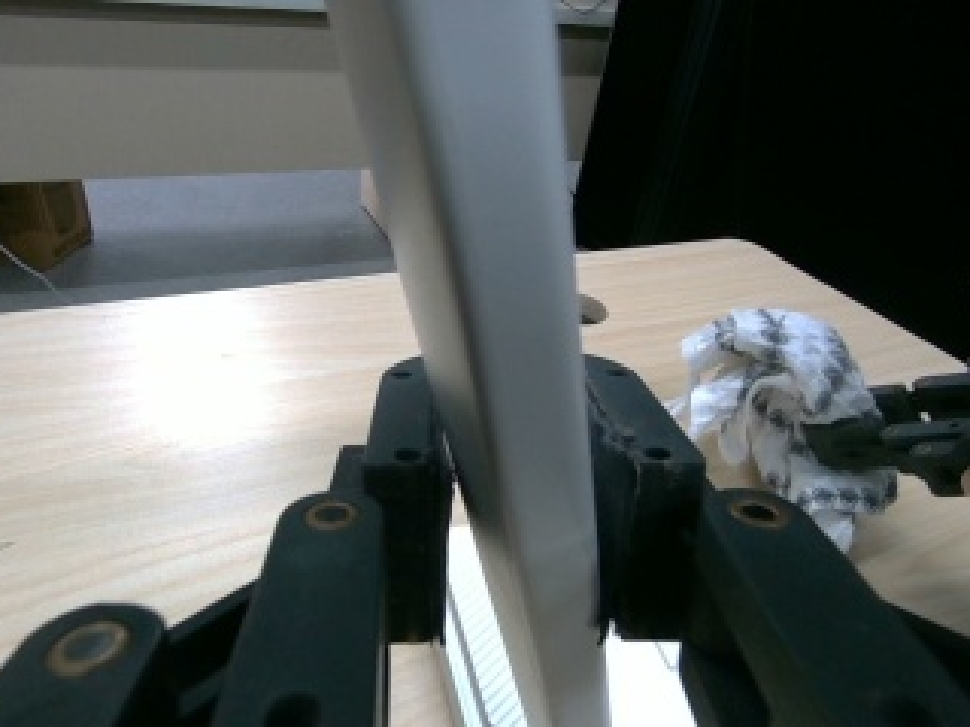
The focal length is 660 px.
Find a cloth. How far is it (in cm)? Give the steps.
Position in the image: (774, 377)
Edge pixels: (720, 319), (857, 530)
Size in the image = √((857 − 720)² + (530 − 319)²) = 252 px
Real size ≈ 11.5 cm
Distance from the camera = focal length × real size / size in the image = 660 × 11.5 / 252 = 30.1 cm
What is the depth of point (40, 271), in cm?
175.3
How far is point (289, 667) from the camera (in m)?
0.050
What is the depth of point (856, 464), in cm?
29.8
